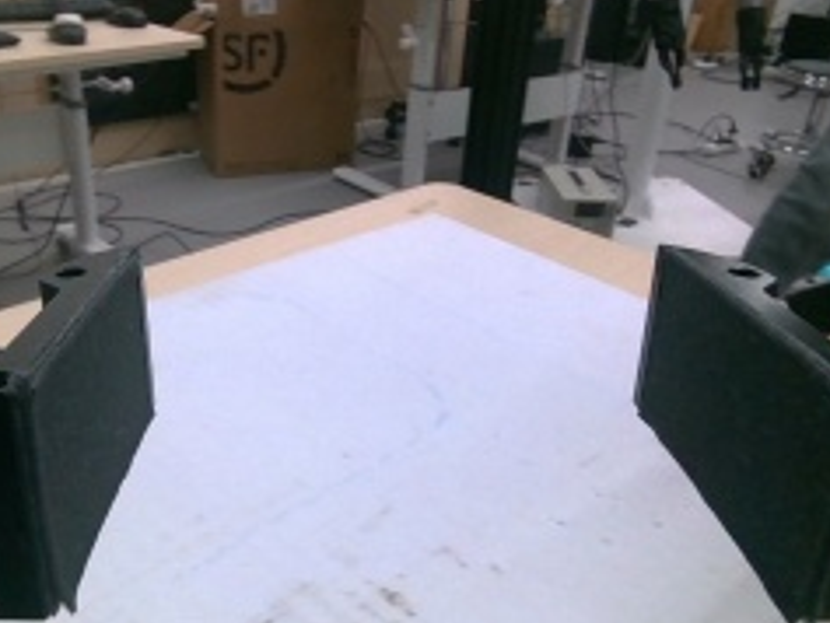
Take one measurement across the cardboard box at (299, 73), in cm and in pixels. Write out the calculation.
Physical span: about 54.4 cm
Edge pixels: (201, 73), (355, 73)
Span in the image = 355 - 201 = 154 px
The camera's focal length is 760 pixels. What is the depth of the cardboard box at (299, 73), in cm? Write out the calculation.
Depth = focal length * physical span / span in the image = 760 * 54.4 / 154 = 268.5 cm
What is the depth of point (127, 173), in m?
2.677
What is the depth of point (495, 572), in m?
0.301
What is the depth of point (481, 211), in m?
0.676
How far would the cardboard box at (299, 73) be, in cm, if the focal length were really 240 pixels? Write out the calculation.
Depth = focal length * physical span / span in the image = 240 * 54.4 / 154 = 84.8 cm
